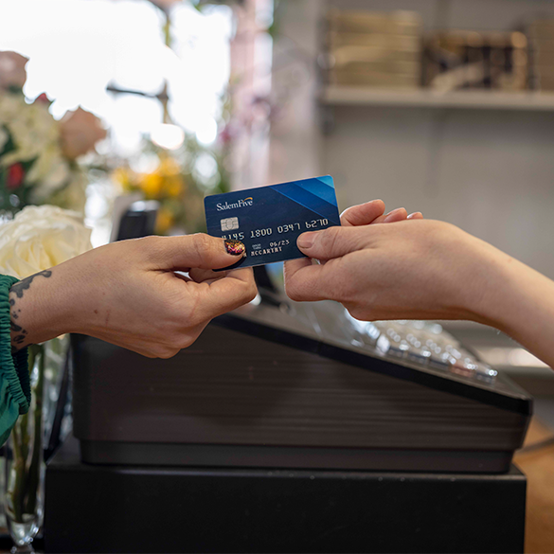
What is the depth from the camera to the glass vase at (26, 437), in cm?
47.9
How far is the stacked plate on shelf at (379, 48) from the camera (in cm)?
165.0
